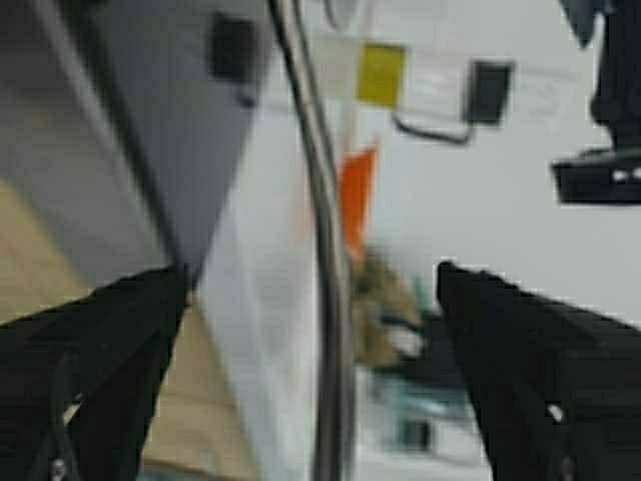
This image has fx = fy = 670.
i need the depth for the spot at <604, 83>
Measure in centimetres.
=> About 37.9 cm.
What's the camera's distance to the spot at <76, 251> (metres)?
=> About 0.293 m.
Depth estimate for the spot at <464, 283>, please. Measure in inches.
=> About 4.6 in.
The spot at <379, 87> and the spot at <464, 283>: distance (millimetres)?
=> About 786 mm.
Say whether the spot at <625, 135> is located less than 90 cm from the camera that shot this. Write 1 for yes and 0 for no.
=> 1
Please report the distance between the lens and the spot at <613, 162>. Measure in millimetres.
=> About 371 mm.
